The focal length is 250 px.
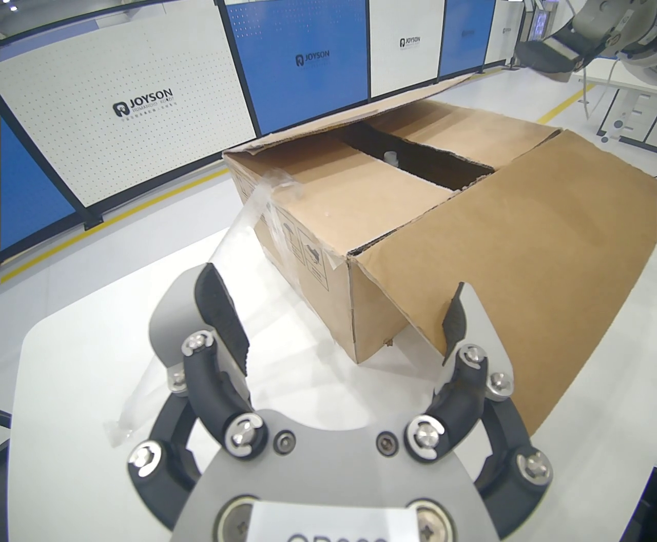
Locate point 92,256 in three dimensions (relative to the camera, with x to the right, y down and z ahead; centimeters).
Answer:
(-150.3, -8.6, 143.3)

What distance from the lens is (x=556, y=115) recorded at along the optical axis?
2.433 meters

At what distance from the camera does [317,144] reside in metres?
0.273

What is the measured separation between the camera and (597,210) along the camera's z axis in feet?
0.611

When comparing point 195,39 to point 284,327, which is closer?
point 284,327

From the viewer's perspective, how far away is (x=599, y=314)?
0.141 meters

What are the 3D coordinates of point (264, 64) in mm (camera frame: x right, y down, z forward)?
(-589, -1698, 1942)

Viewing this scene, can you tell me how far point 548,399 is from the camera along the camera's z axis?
104 millimetres

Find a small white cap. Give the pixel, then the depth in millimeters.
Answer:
(391, 155), 321 millimeters

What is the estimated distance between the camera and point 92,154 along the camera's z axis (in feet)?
5.015

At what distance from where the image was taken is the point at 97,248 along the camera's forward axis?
1.482m

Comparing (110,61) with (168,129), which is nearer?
(110,61)

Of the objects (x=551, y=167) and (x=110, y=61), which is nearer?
(x=551, y=167)

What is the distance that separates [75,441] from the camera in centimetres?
23.5

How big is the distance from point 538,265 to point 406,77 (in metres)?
3.781

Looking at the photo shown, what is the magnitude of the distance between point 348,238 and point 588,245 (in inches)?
6.97

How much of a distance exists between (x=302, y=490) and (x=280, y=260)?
0.892ft

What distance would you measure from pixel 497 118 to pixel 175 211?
1.944 m
